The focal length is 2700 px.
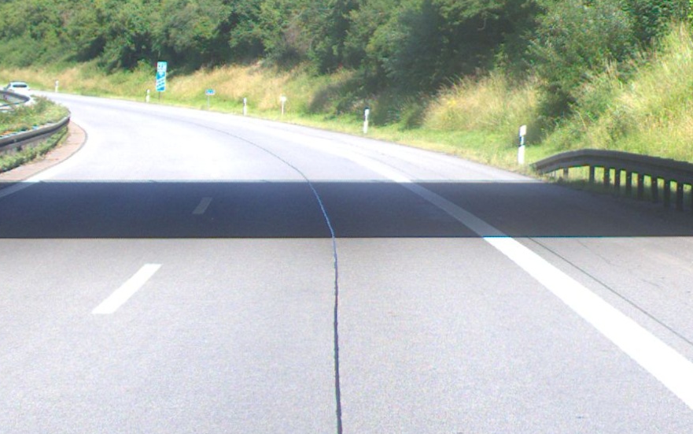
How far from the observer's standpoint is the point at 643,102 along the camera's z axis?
7361 centimetres

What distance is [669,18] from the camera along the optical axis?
79.1 m

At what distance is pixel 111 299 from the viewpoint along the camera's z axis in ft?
69.8

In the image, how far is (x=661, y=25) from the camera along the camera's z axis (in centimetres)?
7942
